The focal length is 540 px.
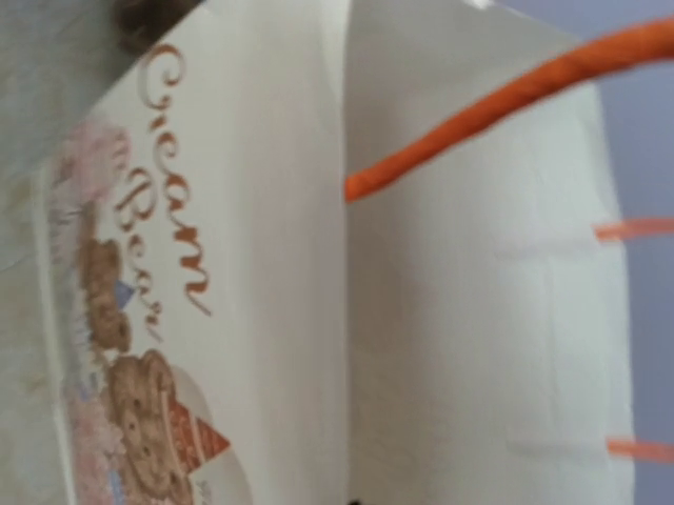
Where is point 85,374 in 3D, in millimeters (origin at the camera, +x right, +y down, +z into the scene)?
(-104, 51, 213)

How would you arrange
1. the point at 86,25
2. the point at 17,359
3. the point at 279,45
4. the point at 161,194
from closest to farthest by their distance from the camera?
the point at 279,45 → the point at 161,194 → the point at 17,359 → the point at 86,25

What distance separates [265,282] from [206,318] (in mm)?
31

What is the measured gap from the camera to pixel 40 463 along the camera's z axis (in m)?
0.365

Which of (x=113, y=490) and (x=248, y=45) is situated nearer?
(x=248, y=45)

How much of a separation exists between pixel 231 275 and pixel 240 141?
1.25 inches

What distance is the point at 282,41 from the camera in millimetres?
104

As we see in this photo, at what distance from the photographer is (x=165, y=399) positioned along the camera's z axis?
0.163 metres

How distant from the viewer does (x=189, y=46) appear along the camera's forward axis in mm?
135

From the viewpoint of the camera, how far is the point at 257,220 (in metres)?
0.117

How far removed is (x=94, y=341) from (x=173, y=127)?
0.104 meters

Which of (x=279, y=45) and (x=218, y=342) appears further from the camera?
(x=218, y=342)

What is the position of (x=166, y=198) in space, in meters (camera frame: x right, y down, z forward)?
(-0.047, -0.016, 0.150)

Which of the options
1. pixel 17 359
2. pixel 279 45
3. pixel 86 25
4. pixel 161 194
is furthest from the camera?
pixel 86 25

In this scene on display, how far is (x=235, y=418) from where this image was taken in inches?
5.20

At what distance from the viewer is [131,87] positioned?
6.55 inches

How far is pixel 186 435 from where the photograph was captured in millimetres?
154

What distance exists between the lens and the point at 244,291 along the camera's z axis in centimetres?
12.3

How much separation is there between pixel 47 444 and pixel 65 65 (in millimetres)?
347

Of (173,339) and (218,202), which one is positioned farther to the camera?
(173,339)

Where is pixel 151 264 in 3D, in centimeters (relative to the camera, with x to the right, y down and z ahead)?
(-5.5, 0.4, 16.0)

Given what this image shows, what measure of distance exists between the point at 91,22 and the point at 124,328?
45.3cm

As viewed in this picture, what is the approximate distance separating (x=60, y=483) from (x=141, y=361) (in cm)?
28.1
